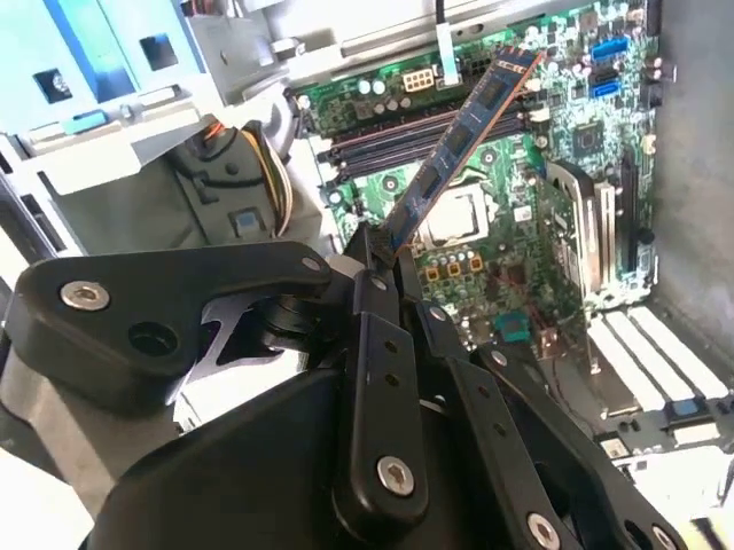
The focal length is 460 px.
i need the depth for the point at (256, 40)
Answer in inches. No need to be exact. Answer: 10 inches
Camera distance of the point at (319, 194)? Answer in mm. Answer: 356 millimeters
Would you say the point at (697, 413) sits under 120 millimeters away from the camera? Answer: No
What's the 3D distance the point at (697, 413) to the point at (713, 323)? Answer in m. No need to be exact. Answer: 0.08 meters
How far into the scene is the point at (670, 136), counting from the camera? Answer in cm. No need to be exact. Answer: 31 centimeters
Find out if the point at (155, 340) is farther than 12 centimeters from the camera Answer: No
